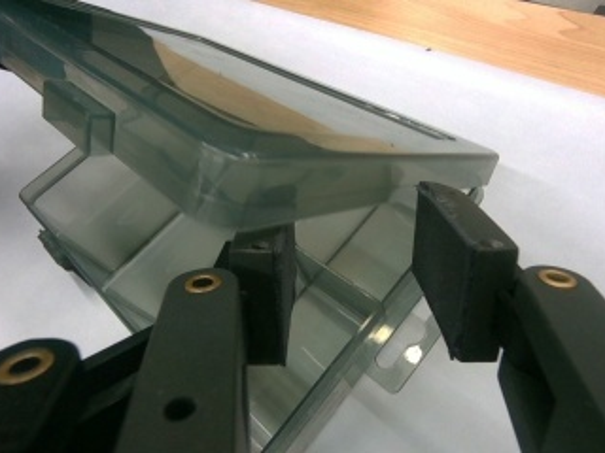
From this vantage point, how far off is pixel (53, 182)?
23.4 centimetres.
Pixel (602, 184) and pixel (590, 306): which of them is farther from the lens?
Pixel (602, 184).
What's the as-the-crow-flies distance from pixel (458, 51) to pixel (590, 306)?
27.6 centimetres.
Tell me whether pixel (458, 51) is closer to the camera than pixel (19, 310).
No.
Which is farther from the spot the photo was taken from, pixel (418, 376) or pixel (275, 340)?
Pixel (418, 376).
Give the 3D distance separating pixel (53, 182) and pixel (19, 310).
7.5 centimetres.
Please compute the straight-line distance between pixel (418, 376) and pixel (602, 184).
12.6 centimetres.
